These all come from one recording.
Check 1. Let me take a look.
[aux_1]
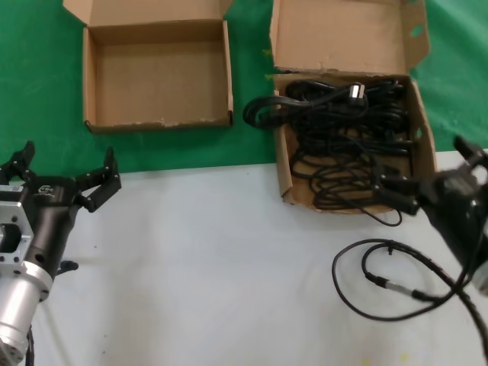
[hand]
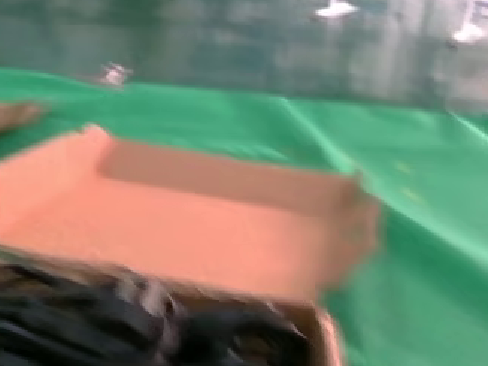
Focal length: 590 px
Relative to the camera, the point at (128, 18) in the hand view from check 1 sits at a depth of 329 centimeters.
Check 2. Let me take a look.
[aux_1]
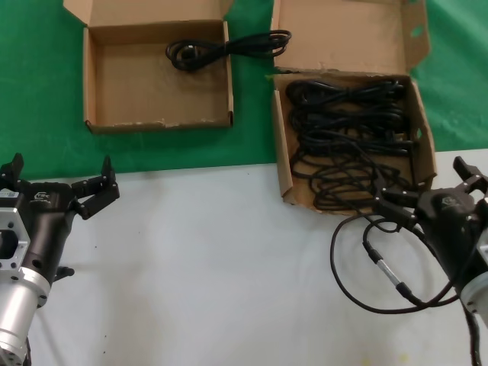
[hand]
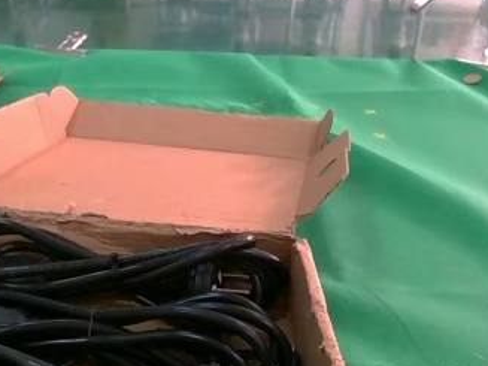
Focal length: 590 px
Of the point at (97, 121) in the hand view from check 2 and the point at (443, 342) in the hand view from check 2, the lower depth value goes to the point at (443, 342) in the hand view from check 2.
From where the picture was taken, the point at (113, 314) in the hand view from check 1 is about 29 centimeters away.
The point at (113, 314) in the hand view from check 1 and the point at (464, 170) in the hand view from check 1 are 42 centimeters apart.
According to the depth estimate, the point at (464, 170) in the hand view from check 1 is 59 centimeters from the camera.
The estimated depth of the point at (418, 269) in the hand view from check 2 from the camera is 38 centimeters.
